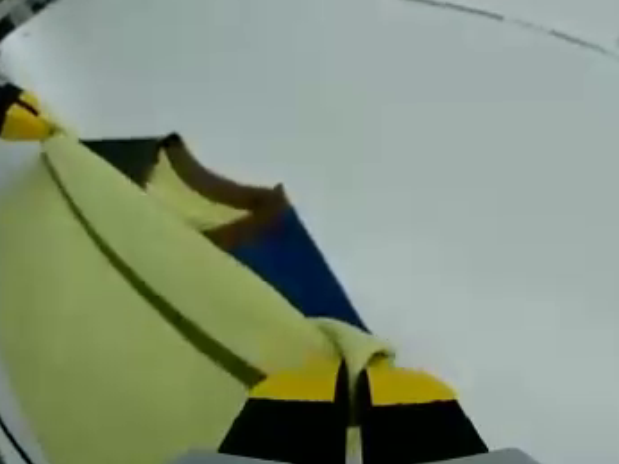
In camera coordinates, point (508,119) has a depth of 22.7 centimetres.
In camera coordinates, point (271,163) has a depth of 24.7 centimetres.
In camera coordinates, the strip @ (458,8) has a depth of 33.4 centimetres.
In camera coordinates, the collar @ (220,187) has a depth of 24.1 centimetres.
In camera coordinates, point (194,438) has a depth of 13.9 centimetres.
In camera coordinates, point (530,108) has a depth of 22.9 centimetres.
